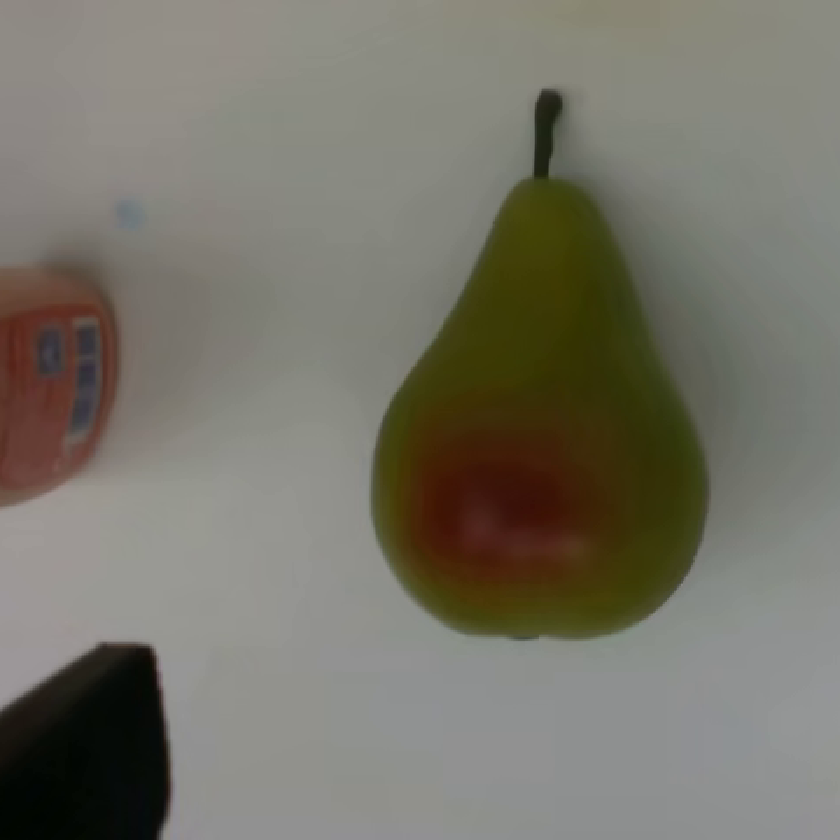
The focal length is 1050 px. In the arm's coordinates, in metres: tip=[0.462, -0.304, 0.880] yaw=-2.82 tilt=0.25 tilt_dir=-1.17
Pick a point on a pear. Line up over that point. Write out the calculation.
Pear: at (538, 440)
Where the gripper would land: (587, 529)
Offset right in the image ≈ -0.009 m
Offset up in the image ≈ 0.017 m
Image right, in the arm's axes = (cos(yaw), sin(yaw)) = (cos(-2.82), sin(-2.82)) = (-0.949, -0.316)
Image up, in the arm's axes = (-sin(yaw), cos(yaw)) = (0.316, -0.949)
Move = offset right × image right + offset up × image up = -0.009 × (-0.949, -0.316) + 0.017 × (0.316, -0.949) = (0.014, -0.013) m
Target = tip + move = (0.462, -0.304) + (0.014, -0.013) = (0.476, -0.317) m
Distance to move = √(0.014² + (-0.013)²) = 0.019 m
Already lined up (within 0.02 m)? 0.019 < 0.02, so yes
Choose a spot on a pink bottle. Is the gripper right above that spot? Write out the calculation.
Pink bottle: at (49, 385)
Where the gripper would land: (587, 529)
Offset right in the image ≈ -0.120 m
Offset up in the image ≈ 0.024 m
Image right, in the arm's axes = (cos(yaw), sin(yaw)) = (cos(-2.82), sin(-2.82)) = (-0.949, -0.316)
Image up, in the arm's axes = (-sin(yaw), cos(yaw)) = (0.316, -0.949)
Move = offset right × image right + offset up × image up = -0.120 × (-0.949, -0.316) + 0.024 × (0.316, -0.949) = (0.121, 0.015) m
Target = tip + move = (0.462, -0.304) + (0.121, 0.015) = (0.583, -0.289) m
Distance to move = √(0.121² + 0.015²) = 0.122 m
Lined up (within 0.02 m)? 0.122 ≥ 0.02, so no
